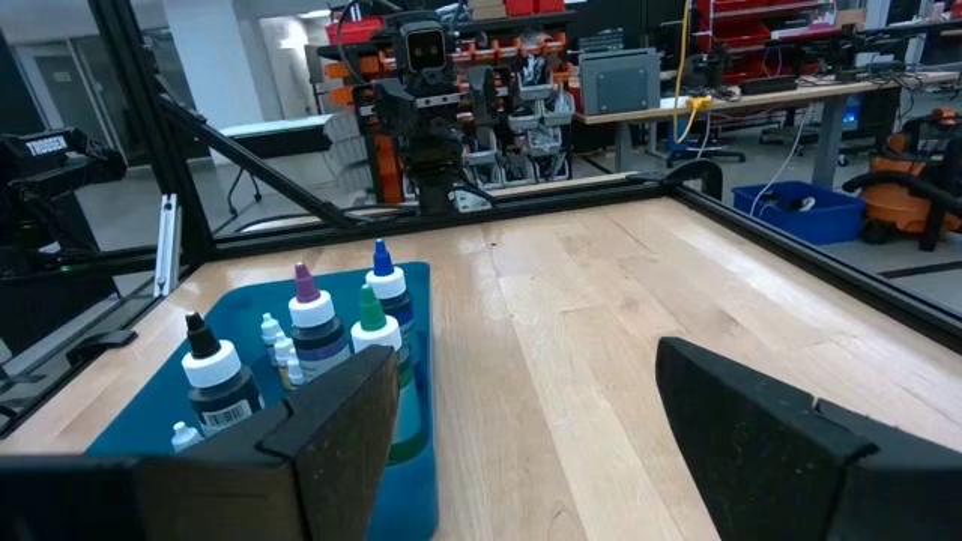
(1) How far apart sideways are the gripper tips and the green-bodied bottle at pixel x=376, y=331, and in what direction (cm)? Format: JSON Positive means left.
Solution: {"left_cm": 7.4}
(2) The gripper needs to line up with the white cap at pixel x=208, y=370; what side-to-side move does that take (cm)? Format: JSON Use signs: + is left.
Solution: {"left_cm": 15.8}
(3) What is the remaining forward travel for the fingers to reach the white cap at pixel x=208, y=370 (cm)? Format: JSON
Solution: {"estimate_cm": 12.1}
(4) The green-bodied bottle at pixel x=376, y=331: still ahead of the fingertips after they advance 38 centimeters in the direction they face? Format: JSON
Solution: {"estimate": false}
